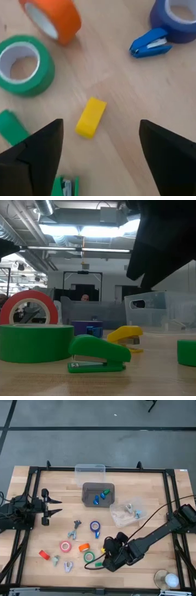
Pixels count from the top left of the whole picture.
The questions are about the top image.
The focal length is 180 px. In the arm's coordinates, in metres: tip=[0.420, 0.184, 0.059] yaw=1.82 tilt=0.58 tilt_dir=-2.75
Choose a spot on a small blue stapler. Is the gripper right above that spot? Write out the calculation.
Small blue stapler: pixel (151, 43)
Where the gripper would land: (104, 131)
Error right in the picture ~ 0.049 m
Error up in the picture ~ 0.088 m
Picture right, in the arm's axes = (cos(yaw), sin(yaw)) = (cos(1.82), sin(1.82)) = (-0.247, 0.969)
Picture up, in the arm's axes = (-sin(yaw), cos(yaw)) = (-0.969, -0.247)
Move = error right * picture right + error up * picture up = 0.049 * (-0.247, 0.969) + 0.088 * (-0.969, -0.247) = (-0.097, 0.026) m
Target = tip + move = (0.420, 0.184) + (-0.097, 0.026) = (0.323, 0.210) m
Distance to move = sqrt((-0.097)**2 + 0.026**2) = 0.100 m
Lined up (within 0.02 m)? 0.100 >= 0.02, so no
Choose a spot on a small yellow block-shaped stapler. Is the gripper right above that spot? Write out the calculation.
Small yellow block-shaped stapler: pixel (91, 117)
Where the gripper would land: (104, 131)
Error right in the picture ~ -0.012 m
Error up in the picture ~ 0.012 m
Picture right, in the arm's axes = (cos(yaw), sin(yaw)) = (cos(1.82), sin(1.82)) = (-0.247, 0.969)
Picture up, in the arm's axes = (-sin(yaw), cos(yaw)) = (-0.969, -0.247)
Move = error right * picture right + error up * picture up = -0.012 * (-0.247, 0.969) + 0.012 * (-0.969, -0.247) = (-0.009, -0.015) m
Target = tip + move = (0.420, 0.184) + (-0.009, -0.015) = (0.411, 0.169) m
Distance to move = sqrt((-0.009)**2 + (-0.015)**2) = 0.017 m
Lined up (within 0.02 m)? 0.017 < 0.02, so yes
